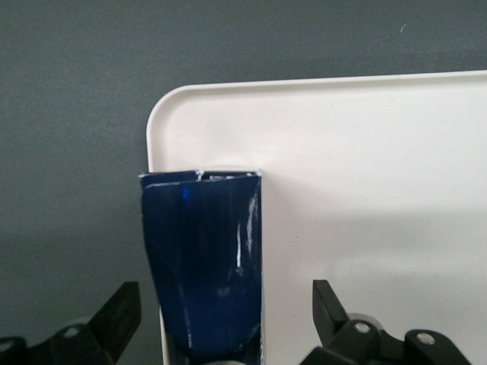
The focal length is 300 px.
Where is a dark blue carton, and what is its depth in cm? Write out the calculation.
Position in the image: (202, 251)
Edges: (151, 268), (261, 267)
Span in pixels = √((261 − 151)² + (268 − 267)²) = 110 px
Real span ≈ 6.0 cm
Distance = focal length × real span / span in pixels = 300 × 6.0 / 110 = 16.4 cm
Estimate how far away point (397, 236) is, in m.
0.187
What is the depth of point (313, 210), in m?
0.186
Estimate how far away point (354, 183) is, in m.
0.183
